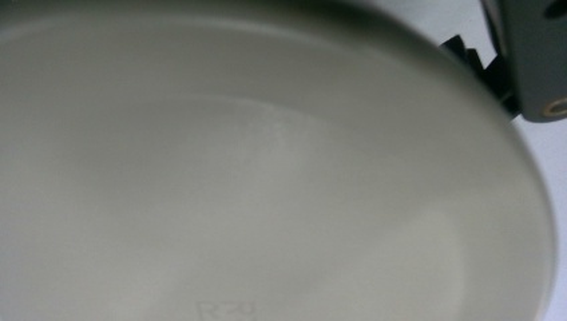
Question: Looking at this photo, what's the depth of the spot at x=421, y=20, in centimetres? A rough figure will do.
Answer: 10

